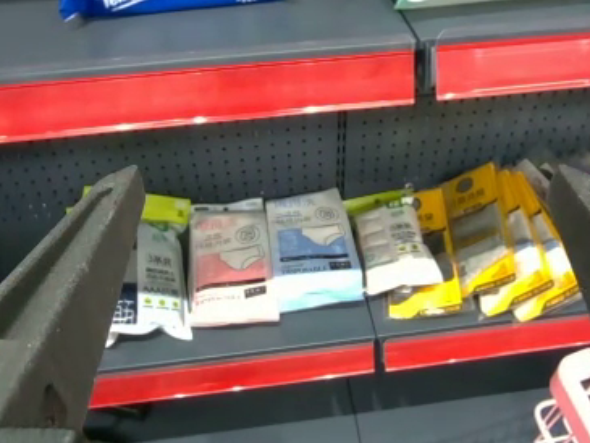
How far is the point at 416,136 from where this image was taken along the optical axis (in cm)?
79.8

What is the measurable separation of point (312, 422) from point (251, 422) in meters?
0.116

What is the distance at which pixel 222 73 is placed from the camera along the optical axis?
1.214 feet

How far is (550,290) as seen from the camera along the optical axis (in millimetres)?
675

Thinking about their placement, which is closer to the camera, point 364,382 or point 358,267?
point 358,267

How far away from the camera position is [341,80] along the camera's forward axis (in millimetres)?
380

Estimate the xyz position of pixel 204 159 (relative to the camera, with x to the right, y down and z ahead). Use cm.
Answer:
(-13.4, -9.2, 78.6)

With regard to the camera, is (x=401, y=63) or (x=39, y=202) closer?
(x=401, y=63)

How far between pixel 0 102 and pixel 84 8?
105mm

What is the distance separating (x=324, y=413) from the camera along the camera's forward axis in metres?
1.030

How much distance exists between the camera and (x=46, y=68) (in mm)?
366

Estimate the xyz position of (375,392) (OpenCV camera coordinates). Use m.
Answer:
(0.155, 0.329, 1.046)

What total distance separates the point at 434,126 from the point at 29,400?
770 millimetres

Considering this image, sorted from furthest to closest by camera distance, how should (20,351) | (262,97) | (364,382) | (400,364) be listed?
(364,382) → (400,364) → (262,97) → (20,351)

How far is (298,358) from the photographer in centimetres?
68.1

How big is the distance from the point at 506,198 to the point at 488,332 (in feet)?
0.695

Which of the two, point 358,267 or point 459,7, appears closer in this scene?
point 459,7

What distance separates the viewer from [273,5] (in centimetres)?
43.4

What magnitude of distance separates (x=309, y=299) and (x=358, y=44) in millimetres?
408

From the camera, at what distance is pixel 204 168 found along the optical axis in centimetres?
79.8

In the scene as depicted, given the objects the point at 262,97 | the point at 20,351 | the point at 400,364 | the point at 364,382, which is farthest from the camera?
the point at 364,382

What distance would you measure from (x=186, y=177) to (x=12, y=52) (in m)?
0.421

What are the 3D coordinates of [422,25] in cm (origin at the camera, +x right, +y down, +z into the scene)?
(9.5, -14.7, 39.5)
